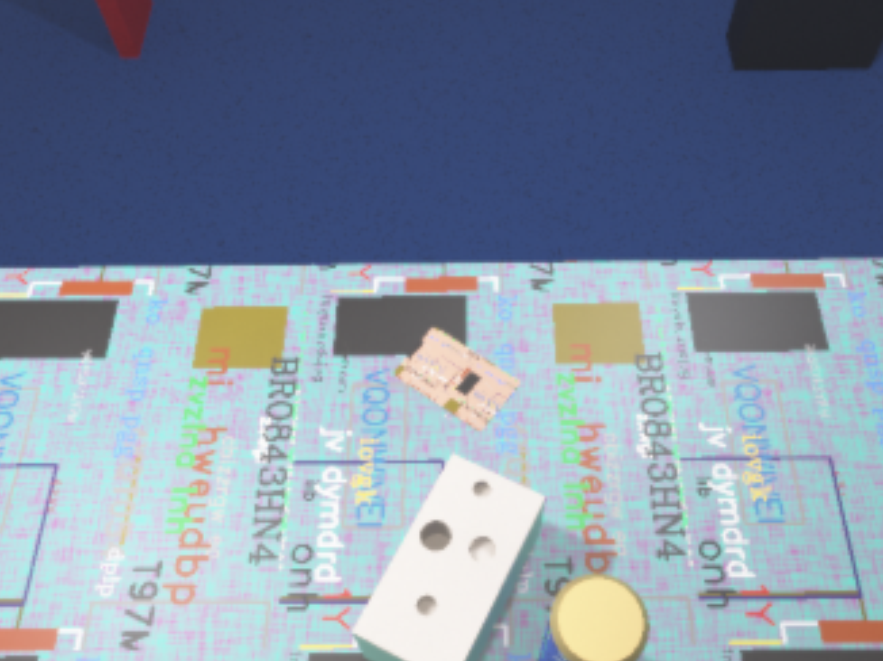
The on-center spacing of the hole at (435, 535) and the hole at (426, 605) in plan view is 4.4 centimetres.
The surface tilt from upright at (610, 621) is 90 deg.
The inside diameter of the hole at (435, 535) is 2.0 centimetres.
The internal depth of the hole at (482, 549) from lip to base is 0.7 centimetres.
